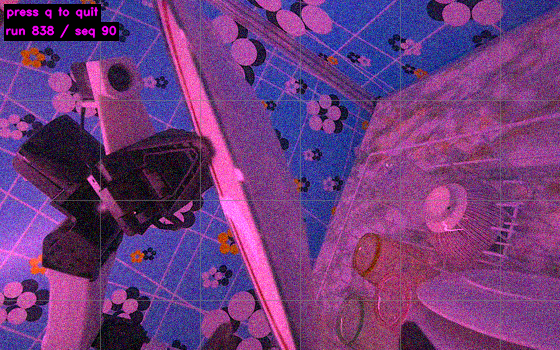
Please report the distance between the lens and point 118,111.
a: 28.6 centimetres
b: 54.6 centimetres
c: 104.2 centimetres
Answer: a
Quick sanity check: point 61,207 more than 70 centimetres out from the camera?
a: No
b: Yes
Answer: a
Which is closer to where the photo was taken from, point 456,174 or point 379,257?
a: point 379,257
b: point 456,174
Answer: a
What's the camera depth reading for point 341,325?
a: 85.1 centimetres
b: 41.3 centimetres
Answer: b
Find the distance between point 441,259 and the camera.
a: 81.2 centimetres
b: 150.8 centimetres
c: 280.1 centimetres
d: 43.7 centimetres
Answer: d
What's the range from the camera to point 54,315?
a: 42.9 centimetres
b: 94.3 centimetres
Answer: a
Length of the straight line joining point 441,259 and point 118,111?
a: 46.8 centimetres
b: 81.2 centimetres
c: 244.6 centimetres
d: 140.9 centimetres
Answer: a
